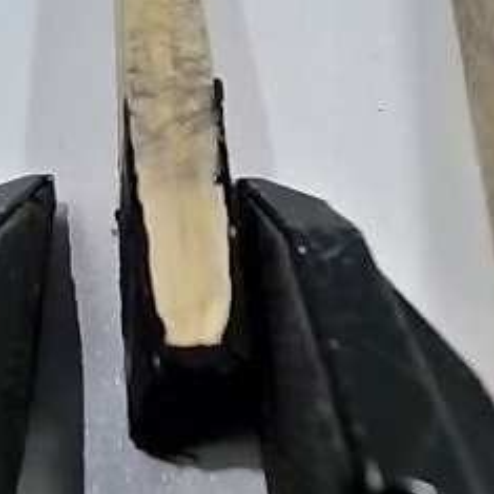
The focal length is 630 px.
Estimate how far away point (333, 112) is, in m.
0.12
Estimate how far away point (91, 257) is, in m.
0.10
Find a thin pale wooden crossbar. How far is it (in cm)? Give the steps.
Location: (165, 28)
Edges: (120, 102), (221, 95)
Span in pixels = √((221 − 120)² + (102 − 95)²) = 101 px
Physical span ≈ 1.4 cm
Distance from the camera = focal length × physical span / span in pixels = 630 × 1.4 / 101 = 8.7 cm
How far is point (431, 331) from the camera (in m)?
0.06
